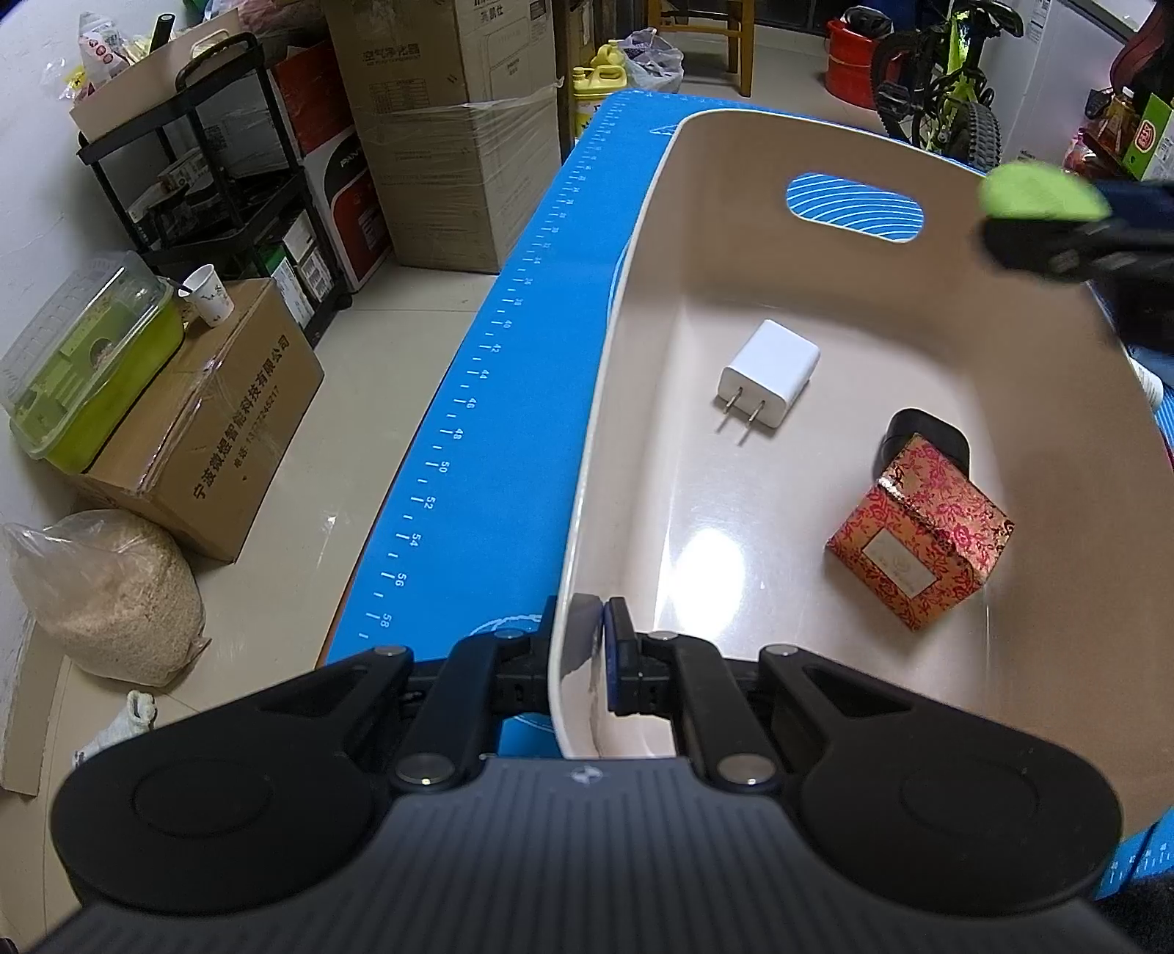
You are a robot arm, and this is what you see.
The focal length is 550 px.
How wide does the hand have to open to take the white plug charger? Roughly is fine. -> 4 centimetres
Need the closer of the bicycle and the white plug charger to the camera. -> the white plug charger
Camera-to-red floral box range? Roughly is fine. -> 18 centimetres
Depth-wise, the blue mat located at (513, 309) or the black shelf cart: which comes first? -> the blue mat
